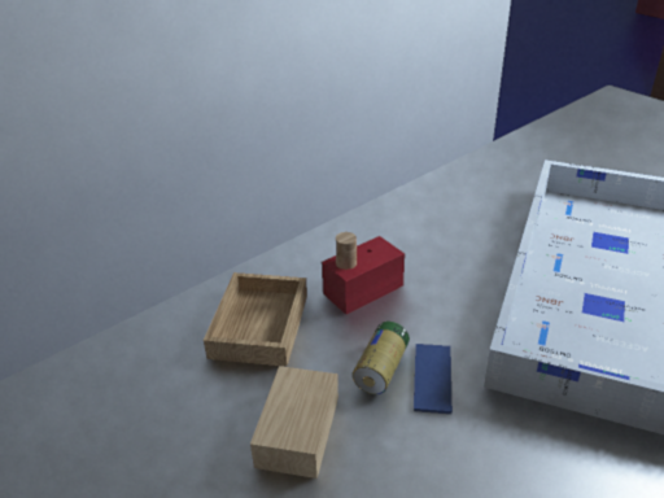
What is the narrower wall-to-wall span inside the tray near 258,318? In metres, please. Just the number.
0.05

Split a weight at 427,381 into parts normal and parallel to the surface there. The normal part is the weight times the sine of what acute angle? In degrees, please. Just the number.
90

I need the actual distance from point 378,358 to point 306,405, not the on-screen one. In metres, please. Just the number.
0.06

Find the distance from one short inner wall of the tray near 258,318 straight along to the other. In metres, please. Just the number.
0.07

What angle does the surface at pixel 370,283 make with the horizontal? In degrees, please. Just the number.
90

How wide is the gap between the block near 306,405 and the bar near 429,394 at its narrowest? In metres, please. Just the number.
0.05

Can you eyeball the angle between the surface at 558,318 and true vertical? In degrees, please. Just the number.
90

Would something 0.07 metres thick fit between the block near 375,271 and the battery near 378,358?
No.

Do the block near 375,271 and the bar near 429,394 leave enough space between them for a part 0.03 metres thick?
Yes.

